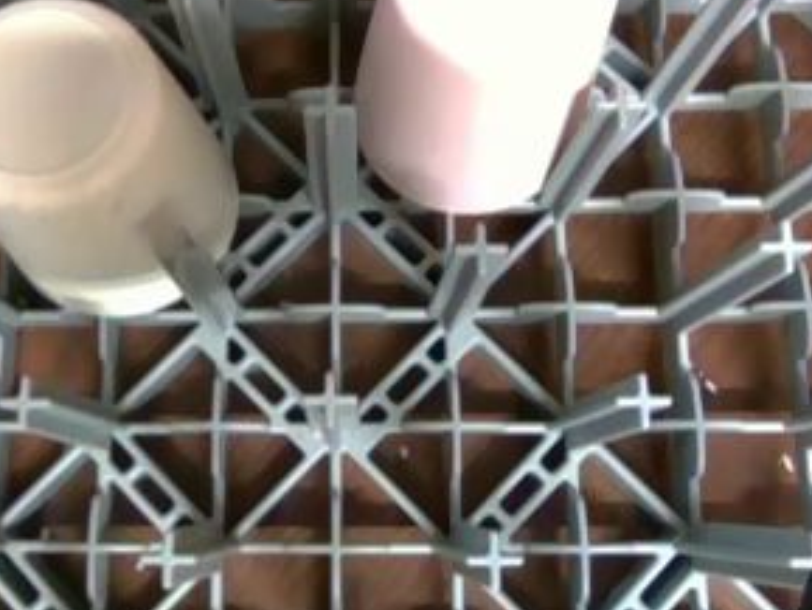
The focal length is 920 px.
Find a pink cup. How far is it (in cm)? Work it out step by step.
Position in the image: (479, 37)
Edges: (375, 11), (594, 72)
Span in the image = √((594 − 375)² + (72 − 11)²) = 227 px
Real span ≈ 5.7 cm
Distance = focal length × real span / span in the image = 920 × 5.7 / 227 = 23.1 cm
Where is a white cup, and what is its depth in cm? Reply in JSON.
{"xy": [82, 153], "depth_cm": 21.8}
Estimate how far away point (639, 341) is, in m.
0.306
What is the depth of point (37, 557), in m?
0.295
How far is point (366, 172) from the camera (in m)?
0.317
